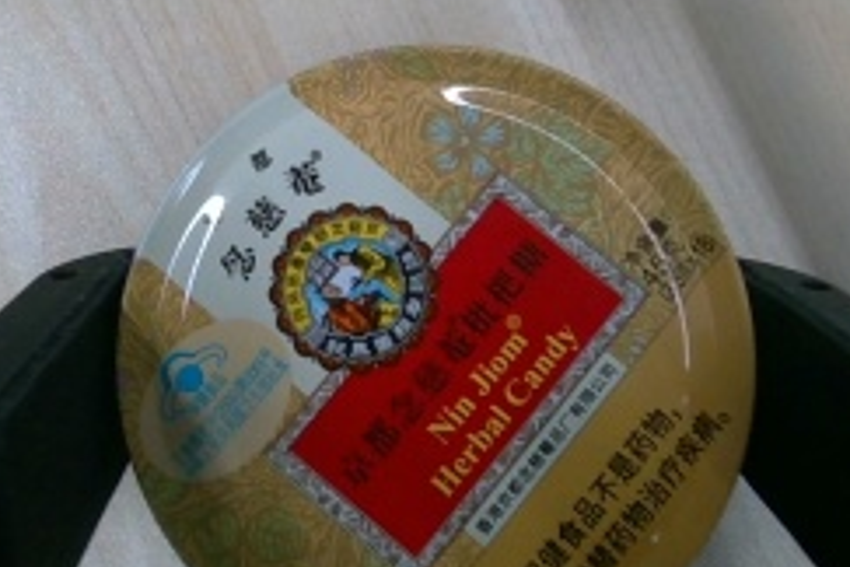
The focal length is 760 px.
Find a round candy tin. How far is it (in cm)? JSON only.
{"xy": [435, 355], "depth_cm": 7.2}
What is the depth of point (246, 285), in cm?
7.3
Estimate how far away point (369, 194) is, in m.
0.073
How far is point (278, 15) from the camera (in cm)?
11.2
